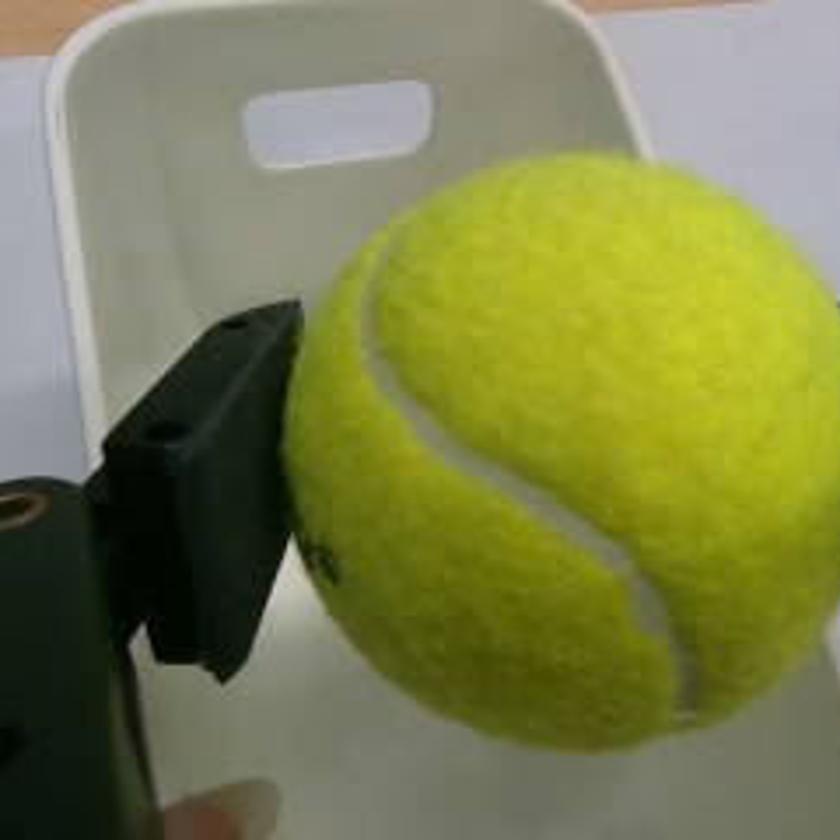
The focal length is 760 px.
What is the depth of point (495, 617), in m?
0.057
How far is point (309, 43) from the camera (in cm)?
14.9
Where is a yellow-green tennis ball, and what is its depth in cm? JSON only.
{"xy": [579, 446], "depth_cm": 5.4}
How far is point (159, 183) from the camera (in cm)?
15.7
